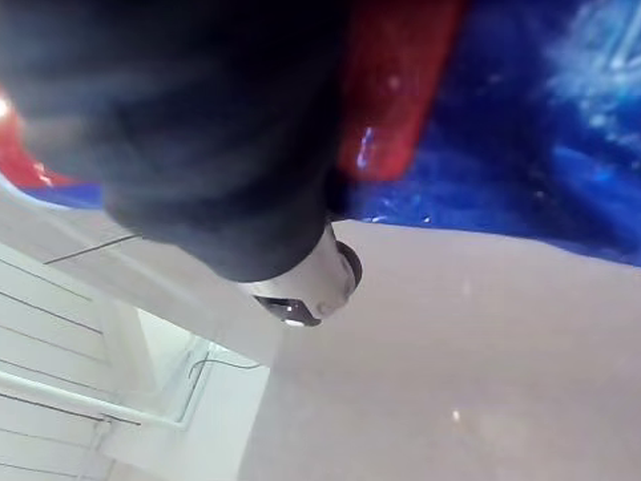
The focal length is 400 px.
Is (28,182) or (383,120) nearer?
(383,120)

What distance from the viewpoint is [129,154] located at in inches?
2.69

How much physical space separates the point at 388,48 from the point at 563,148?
37 mm

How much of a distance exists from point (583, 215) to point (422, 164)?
0.031 m

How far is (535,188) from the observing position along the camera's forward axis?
0.250 feet

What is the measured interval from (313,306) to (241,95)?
0.074 metres

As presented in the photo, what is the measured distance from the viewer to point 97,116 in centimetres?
6.3

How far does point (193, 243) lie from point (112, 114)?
33 mm

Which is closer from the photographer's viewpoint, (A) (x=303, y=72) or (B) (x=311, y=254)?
(A) (x=303, y=72)

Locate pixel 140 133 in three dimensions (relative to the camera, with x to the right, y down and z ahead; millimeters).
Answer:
(-28, -17, 64)

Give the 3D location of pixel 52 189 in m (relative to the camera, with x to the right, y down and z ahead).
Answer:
(-0.073, -0.014, 0.111)

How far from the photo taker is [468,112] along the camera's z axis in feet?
0.256

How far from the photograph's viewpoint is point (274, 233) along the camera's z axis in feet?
0.283

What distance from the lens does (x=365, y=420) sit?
3.377 feet

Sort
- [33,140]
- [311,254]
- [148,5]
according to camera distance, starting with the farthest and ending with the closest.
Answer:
[311,254]
[33,140]
[148,5]

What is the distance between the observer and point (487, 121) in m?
0.078

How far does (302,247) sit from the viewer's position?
0.095 metres
